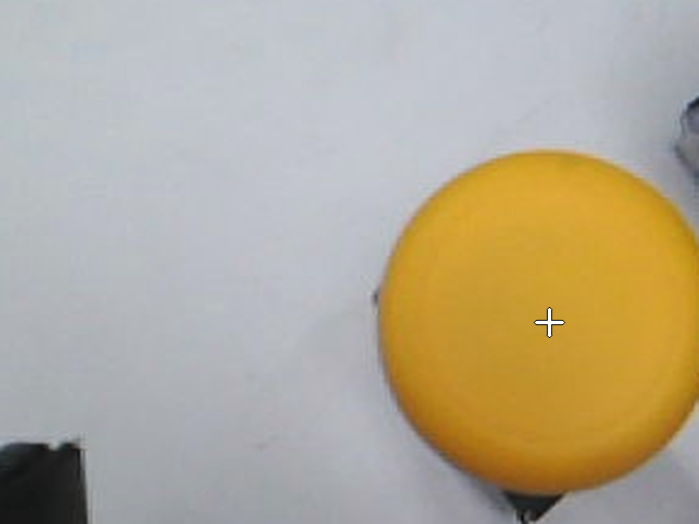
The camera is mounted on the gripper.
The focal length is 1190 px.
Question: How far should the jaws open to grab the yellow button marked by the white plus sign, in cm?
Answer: 3.8

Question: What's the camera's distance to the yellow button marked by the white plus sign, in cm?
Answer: 13.0

